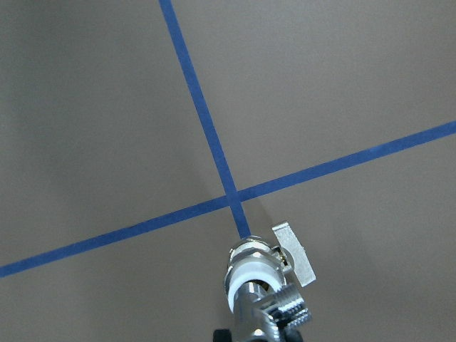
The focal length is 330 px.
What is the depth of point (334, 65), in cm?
27.6
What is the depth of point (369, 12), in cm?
27.2
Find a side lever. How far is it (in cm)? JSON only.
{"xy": [294, 254], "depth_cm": 23.7}
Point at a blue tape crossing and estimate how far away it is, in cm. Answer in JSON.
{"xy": [231, 193], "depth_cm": 28.7}
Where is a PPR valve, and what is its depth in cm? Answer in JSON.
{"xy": [251, 275], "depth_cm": 20.1}
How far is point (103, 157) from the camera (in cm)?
29.5
